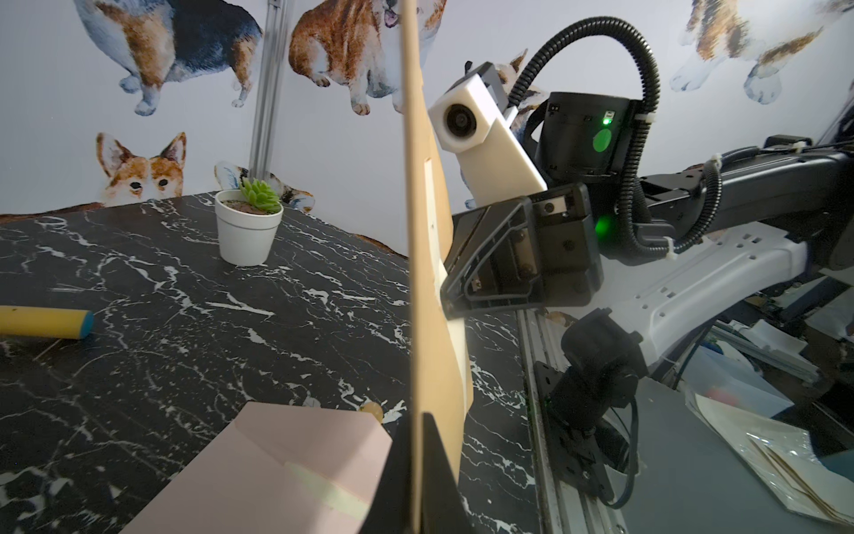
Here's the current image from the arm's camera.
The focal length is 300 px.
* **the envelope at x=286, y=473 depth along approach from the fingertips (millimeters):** 84
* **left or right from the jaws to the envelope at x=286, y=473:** left
